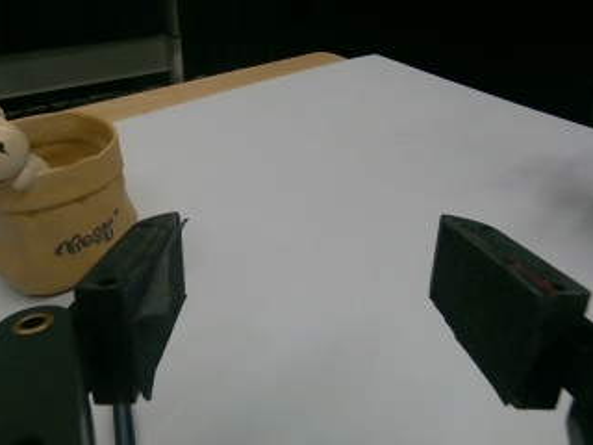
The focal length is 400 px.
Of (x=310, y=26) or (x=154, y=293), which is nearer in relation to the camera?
(x=154, y=293)

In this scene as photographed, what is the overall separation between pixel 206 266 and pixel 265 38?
191.6 centimetres

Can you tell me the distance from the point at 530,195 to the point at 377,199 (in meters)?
0.139

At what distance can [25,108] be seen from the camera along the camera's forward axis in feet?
5.788

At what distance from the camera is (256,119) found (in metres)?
0.425

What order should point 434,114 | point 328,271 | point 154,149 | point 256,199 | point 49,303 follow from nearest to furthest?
point 49,303
point 328,271
point 256,199
point 154,149
point 434,114

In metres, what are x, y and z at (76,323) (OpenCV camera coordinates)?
(-0.038, 0.017, 0.066)

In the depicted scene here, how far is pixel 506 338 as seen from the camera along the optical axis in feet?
0.259

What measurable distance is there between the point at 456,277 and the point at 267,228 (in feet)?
0.669

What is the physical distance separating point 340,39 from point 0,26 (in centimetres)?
112.0

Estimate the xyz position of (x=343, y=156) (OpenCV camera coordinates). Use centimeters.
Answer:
(4.4, -6.2, 38.2)

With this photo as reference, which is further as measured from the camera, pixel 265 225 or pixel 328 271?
pixel 265 225

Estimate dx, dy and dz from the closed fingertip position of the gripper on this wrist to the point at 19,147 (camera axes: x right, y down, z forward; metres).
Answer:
(-0.123, -0.041, 0.054)

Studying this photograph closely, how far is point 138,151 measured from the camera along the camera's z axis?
35.5cm

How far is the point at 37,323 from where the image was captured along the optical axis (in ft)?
0.216

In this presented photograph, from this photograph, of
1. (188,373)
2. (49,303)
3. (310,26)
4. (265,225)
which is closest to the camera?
(188,373)

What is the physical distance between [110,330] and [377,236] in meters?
0.246

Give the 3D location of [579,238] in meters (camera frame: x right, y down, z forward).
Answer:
(0.214, 0.012, 0.319)

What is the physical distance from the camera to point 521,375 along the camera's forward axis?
75 mm

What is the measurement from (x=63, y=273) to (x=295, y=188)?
0.184 meters

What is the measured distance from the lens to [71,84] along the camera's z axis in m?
1.505

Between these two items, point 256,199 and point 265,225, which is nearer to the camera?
point 265,225

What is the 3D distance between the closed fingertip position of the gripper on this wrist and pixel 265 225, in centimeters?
18.1

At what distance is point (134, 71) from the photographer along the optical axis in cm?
163.0

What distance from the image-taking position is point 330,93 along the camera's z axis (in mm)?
497

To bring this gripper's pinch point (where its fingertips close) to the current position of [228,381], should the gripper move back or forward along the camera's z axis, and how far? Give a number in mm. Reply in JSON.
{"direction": "forward", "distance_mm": 82}

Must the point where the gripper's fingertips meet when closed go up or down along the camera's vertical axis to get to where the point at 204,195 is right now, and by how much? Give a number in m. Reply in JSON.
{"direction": "up", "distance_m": 0.029}
